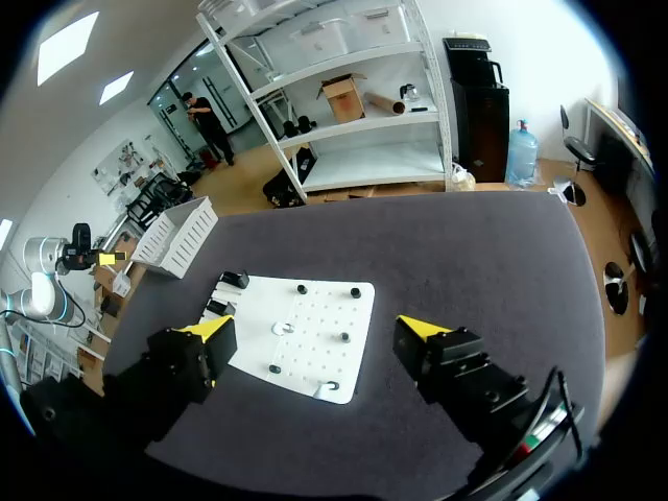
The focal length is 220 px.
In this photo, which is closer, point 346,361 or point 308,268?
point 346,361

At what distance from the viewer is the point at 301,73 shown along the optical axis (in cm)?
98.7

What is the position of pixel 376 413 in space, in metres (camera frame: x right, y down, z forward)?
(0.060, 0.185, 0.181)

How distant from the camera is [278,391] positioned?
0.769ft

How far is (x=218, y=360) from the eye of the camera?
0.261ft

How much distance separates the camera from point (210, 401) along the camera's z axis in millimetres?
246

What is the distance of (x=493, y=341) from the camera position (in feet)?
0.573

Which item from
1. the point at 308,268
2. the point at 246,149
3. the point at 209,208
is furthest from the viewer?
the point at 246,149

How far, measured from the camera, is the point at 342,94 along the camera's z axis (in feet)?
3.477

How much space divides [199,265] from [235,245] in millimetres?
116

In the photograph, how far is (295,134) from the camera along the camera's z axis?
1406 millimetres

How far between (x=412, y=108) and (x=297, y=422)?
4.774 feet

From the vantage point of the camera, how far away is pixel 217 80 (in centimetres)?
270.5

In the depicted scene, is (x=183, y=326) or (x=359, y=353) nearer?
(x=359, y=353)

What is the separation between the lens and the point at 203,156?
3.860 metres

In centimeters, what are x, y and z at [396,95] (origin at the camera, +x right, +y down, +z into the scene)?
(55.2, -109.1, 129.3)

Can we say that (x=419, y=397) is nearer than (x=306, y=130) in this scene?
Yes

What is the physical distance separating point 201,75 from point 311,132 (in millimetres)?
3262

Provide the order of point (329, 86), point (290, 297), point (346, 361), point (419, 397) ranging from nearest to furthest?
point (419, 397) → point (346, 361) → point (290, 297) → point (329, 86)

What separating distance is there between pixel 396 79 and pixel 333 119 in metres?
0.577

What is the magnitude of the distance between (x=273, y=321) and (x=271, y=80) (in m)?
1.463

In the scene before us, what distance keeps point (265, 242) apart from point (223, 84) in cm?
387.7

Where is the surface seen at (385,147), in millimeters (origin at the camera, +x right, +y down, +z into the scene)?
(537, -797, 1665)
